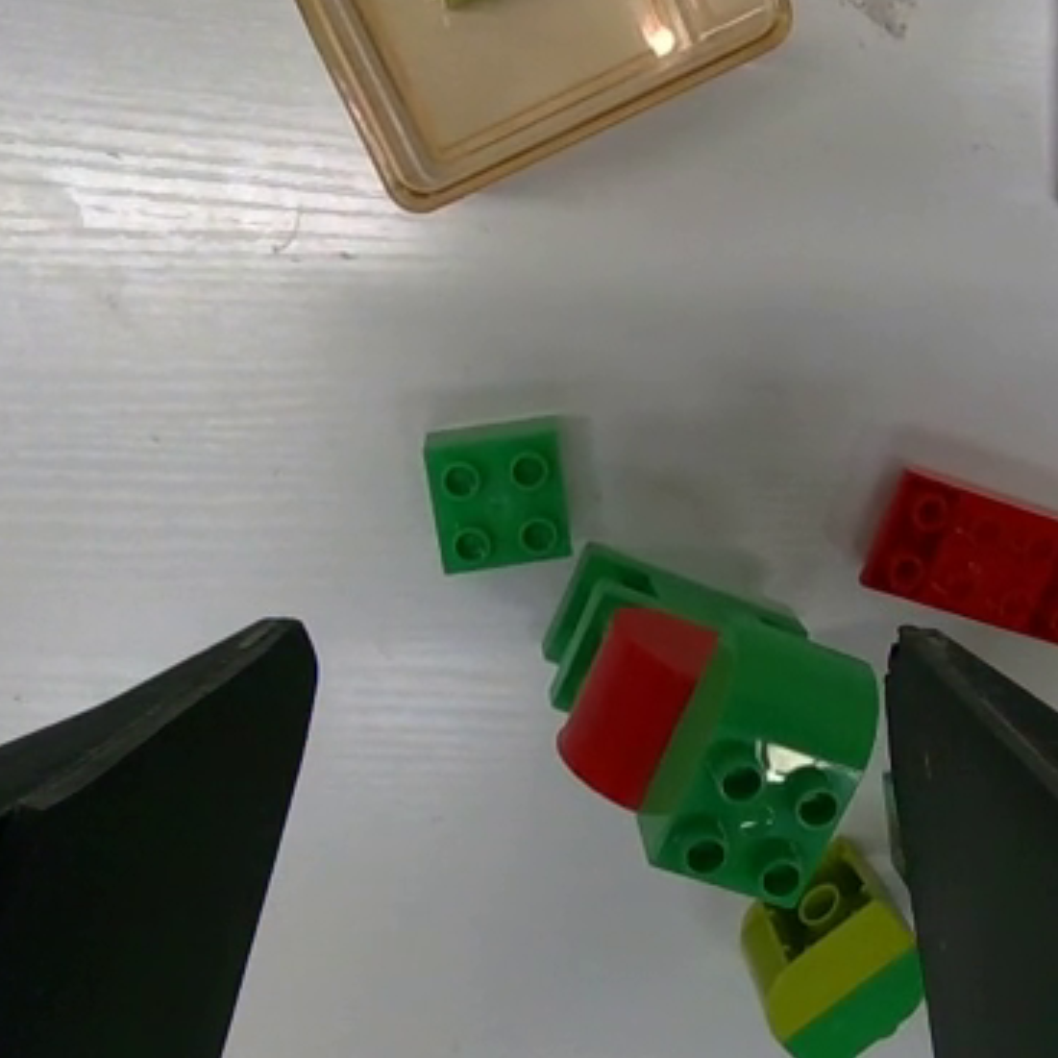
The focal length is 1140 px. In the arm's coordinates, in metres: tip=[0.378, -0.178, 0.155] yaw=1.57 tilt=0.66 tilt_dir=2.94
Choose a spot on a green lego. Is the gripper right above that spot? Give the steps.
Green lego: at (494, 474)
Spot straight below the gripper: (522, 474)
Offset right in the picture: about -0.006 m
Offset up in the picture: about 0.000 m
Picture right, in the arm's axes = (cos(yaw), sin(yaw)) = (cos(1.57), sin(1.57)) = (0.001, 1.000)
Picture up, in the arm's axes = (-sin(yaw), cos(yaw)) = (-1.000, 0.001)
Move = offset right * picture right + offset up * picture up = -0.006 * (0.001, 1.000) + 0.000 * (-1.000, 0.001) = (0.000, -0.006) m
Target = tip + move = (0.378, -0.178) + (0.000, -0.006) = (0.378, -0.184) m
Distance to move = sqrt(0.000^2 + (-0.006)^2) = 0.006 m
Lined up (within 0.02 m)? 0.006 < 0.02, so yes
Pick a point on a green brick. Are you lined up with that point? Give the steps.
Green brick: at (756, 776)
Spot straight below the gripper: (522, 474)
Offset right in the picture: about 0.038 m
Offset up in the picture: about -0.043 m
Picture right, in the arm's axes = (cos(yaw), sin(yaw)) = (cos(1.57), sin(1.57)) = (0.001, 1.000)
Picture up, in the arm's axes = (-sin(yaw), cos(yaw)) = (-1.000, 0.001)
Move = offset right * picture right + offset up * picture up = 0.038 * (0.001, 1.000) + (-0.043) * (-1.000, 0.001) = (0.043, 0.038) m
Target = tip + move = (0.378, -0.178) + (0.043, 0.038) = (0.421, -0.140) m
Distance to move = sqrt(0.043^2 + 0.038^2) = 0.057 m
Lined up (within 0.02 m)? 0.057 >= 0.02, so no
